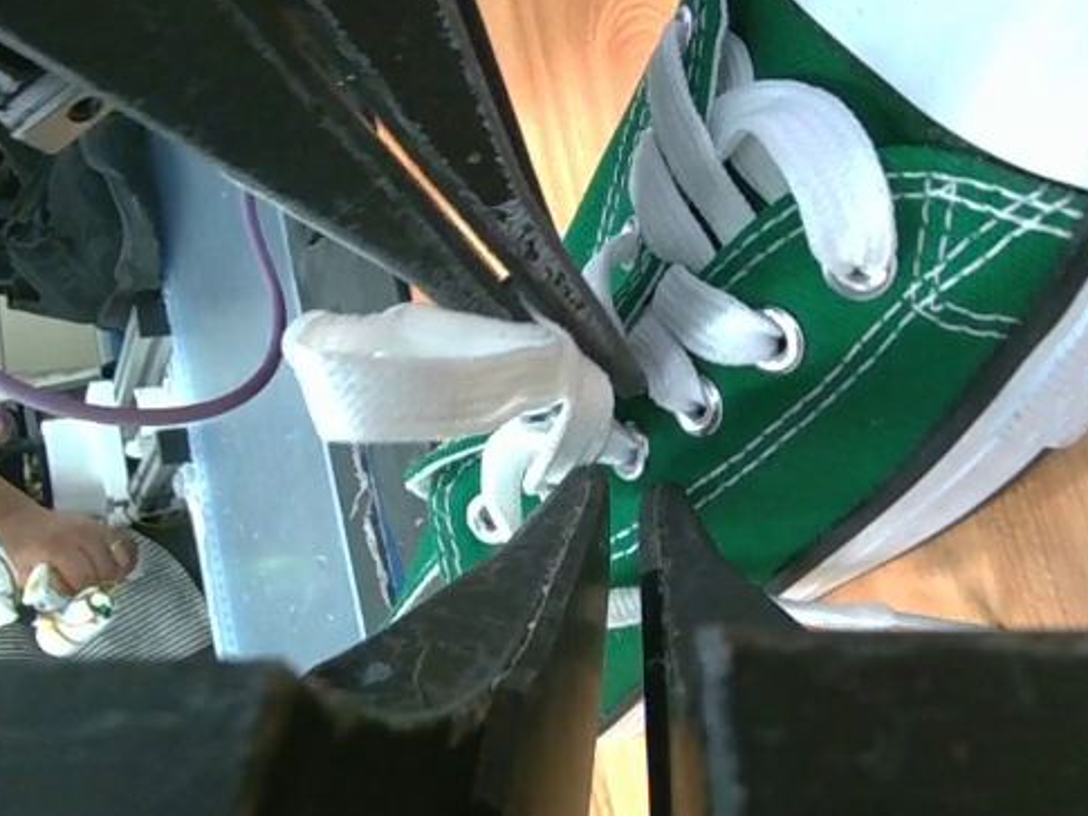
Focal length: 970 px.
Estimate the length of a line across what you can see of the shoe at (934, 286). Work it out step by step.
Actual size ≈ 8.4 cm
Endpoints: (671, 26), (1083, 433)
Size in pixels = sqrt((1083 - 671)^2 + (433 - 26)^2) = 579 px
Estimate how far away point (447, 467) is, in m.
0.182
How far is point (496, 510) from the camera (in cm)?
16.3
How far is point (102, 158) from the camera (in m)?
0.719
